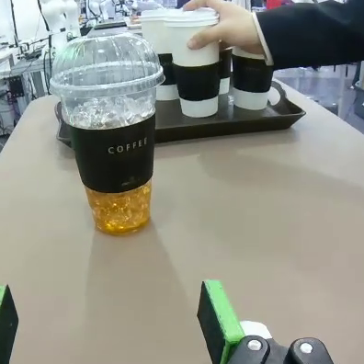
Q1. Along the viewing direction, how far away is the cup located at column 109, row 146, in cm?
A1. Maybe 25.0cm.

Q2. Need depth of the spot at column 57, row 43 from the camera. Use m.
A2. Looks like 2.116m.

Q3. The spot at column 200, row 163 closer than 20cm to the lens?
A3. Nope.

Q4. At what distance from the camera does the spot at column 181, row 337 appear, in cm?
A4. It's roughly 21.5cm from the lens.

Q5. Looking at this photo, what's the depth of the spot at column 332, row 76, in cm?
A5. Close to 451.4cm.

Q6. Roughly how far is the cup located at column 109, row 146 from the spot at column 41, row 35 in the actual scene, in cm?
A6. roughly 249.5cm

